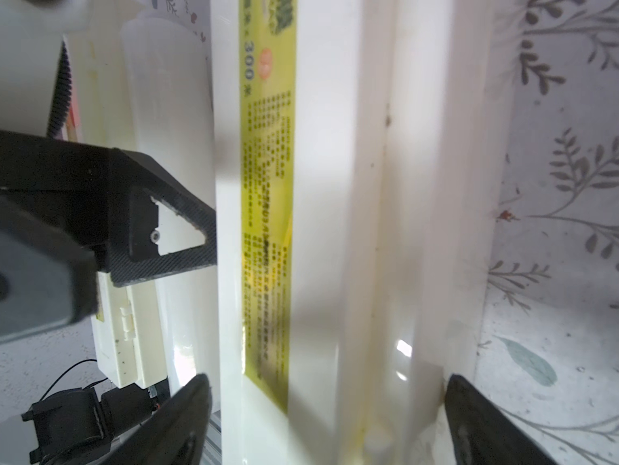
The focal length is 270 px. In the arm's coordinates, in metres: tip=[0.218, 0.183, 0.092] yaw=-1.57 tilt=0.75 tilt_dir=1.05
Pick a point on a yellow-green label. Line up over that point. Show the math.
Yellow-green label: pixel (268, 17)
Where the gripper would land: (329, 392)
Gap right in the image ≈ -0.018 m
Gap up in the image ≈ 0.116 m
Image right, in the arm's axes = (cos(yaw), sin(yaw)) = (cos(-1.57), sin(-1.57)) = (0.001, -1.000)
Image up, in the arm's axes = (-sin(yaw), cos(yaw)) = (1.000, 0.001)
Move = gap right × image right + gap up × image up = -0.018 × (0.001, -1.000) + 0.116 × (1.000, 0.001) = (0.116, 0.018) m
New position = tip + move = (0.218, 0.183) + (0.116, 0.018) = (0.334, 0.201) m
Length of the move = √(0.116² + 0.018²) = 0.117 m
Already lined up (within 0.02 m)? 0.117 ≥ 0.02, so no
